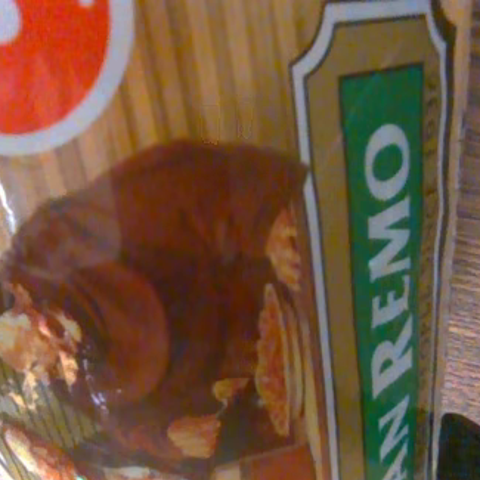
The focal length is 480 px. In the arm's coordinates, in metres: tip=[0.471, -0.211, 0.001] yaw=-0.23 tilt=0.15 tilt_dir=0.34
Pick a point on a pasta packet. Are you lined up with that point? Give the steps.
Pasta packet: at (164, 266)
Spot straight below the gripper: (181, 412)
Error right in the image ~ -0.007 m
Error up in the image ~ 0.050 m
Image right, in the arm's axes = (cos(yaw), sin(yaw)) = (cos(-0.23), sin(-0.23)) = (0.974, -0.228)
Image up, in the arm's axes = (-sin(yaw), cos(yaw)) = (0.228, 0.974)
Move = error right * image right + error up * image up = -0.007 * (0.974, -0.228) + 0.050 * (0.228, 0.974) = (0.005, 0.050) m
Goal = tip + move = (0.471, -0.211) + (0.005, 0.050) = (0.476, -0.161) m
Length of the move = sqrt(0.005**2 + 0.050**2) = 0.050 m
Lined up (within 0.02 m)? 0.050 >= 0.02, so no
